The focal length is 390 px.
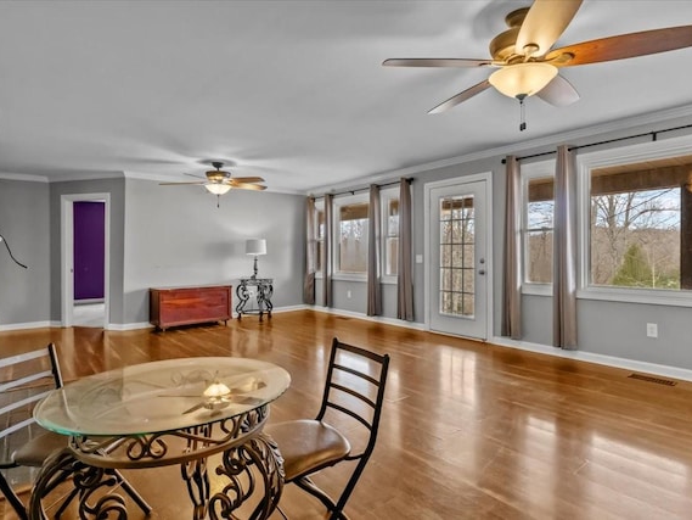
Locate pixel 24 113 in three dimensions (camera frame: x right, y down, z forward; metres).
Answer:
(-2.93, -1.33, 3.65)

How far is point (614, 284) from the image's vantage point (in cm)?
402

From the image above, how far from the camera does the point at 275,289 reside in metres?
7.84

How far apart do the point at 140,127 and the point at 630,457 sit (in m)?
4.83

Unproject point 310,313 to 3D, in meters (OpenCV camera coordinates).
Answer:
(-0.68, 1.04, 7.63)

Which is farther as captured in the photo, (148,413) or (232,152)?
(232,152)

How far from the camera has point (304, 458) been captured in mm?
1556

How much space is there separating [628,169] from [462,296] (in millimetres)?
2393

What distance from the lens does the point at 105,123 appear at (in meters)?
3.92

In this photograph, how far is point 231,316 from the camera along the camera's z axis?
6680 mm

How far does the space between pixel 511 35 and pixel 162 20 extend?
1921 millimetres

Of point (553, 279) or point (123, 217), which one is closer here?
point (553, 279)

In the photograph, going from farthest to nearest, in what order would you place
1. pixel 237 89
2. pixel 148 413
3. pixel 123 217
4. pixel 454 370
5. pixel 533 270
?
pixel 123 217
pixel 533 270
pixel 454 370
pixel 237 89
pixel 148 413

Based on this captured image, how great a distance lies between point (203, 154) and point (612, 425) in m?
5.05

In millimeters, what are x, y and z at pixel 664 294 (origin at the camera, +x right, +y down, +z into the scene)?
(3035, 325, 3659)

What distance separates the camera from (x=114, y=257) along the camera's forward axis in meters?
6.26

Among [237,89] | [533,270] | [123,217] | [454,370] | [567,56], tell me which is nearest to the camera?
[567,56]

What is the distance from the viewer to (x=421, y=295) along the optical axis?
5924 mm

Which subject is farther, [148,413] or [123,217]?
[123,217]

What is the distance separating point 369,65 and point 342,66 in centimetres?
19

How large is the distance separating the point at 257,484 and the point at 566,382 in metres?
2.84

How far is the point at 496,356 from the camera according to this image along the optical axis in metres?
4.40

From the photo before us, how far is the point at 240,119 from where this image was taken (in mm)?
3821
